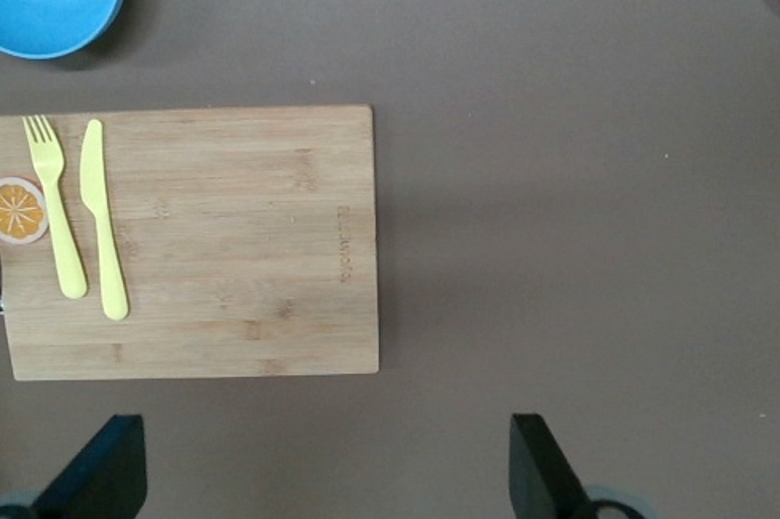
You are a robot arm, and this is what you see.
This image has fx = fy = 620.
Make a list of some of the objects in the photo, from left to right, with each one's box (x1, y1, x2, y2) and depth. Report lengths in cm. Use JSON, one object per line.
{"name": "yellow fork", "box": [24, 115, 88, 299], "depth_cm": 51.2}
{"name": "yellow knife", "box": [80, 118, 129, 321], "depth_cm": 52.0}

